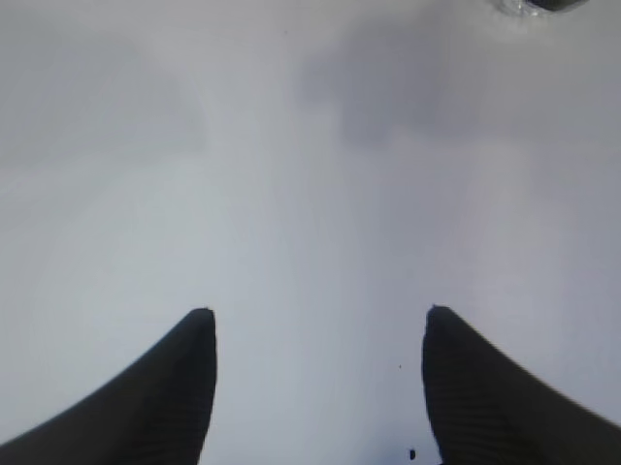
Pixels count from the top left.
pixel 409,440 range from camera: 28.9 centimetres
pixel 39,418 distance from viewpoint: 27.1 centimetres
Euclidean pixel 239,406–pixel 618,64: 28.8 centimetres
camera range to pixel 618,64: 26.7 centimetres
